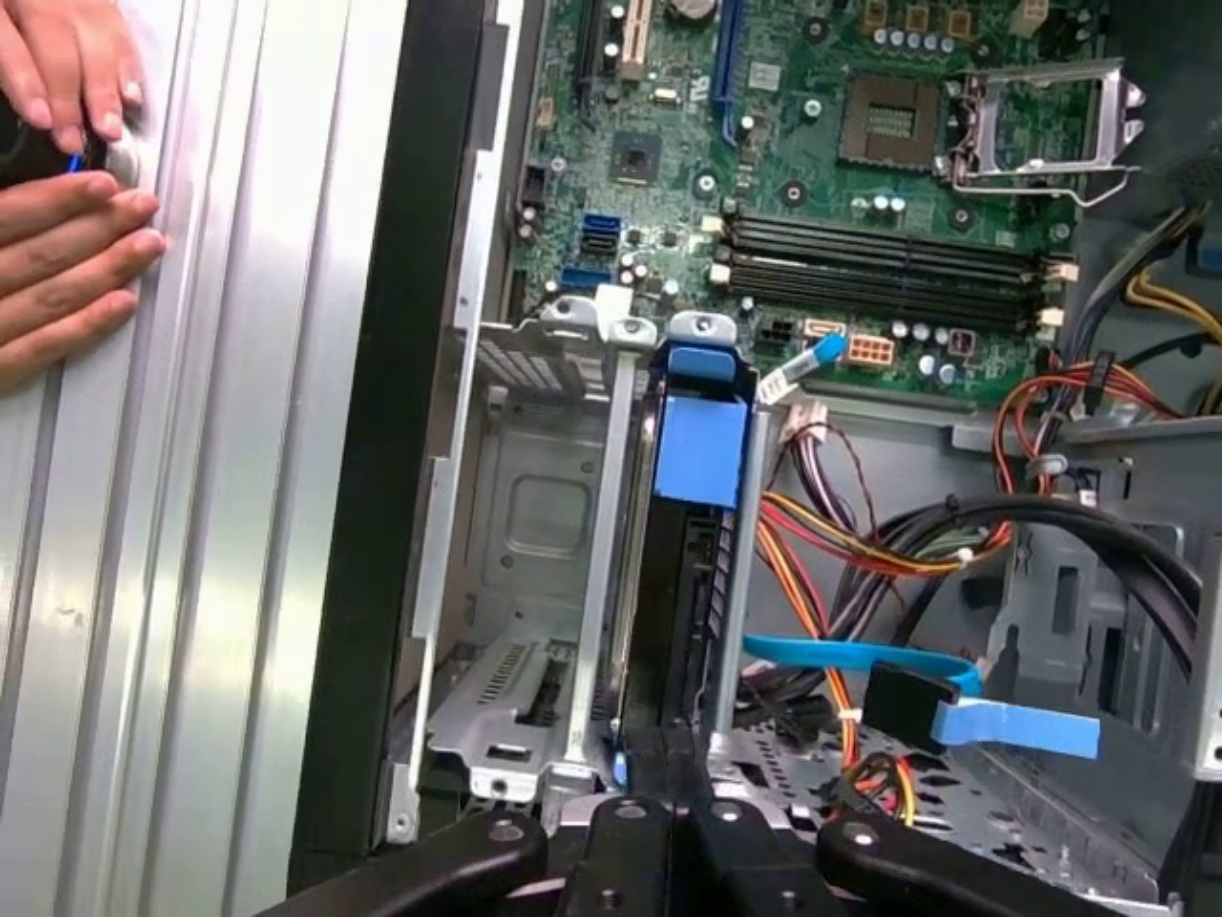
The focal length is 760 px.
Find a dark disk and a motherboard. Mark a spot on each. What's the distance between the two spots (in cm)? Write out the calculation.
Dark disk: at (791, 191), depth ≈ 33.6 cm
Motherboard: at (749, 161), depth ≈ 33.6 cm
Offset in the image plane ≈ 2.3 cm
Depth offset = 33.6 - 33.6 = 0.0 cm
Distance = sqrt(offset in the image plane^2 + depth offset^2) = sqrt(2.3^2 + 0.0^2) = 2.3 cm
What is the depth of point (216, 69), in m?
0.359
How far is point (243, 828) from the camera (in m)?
0.357
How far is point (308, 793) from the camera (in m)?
0.178
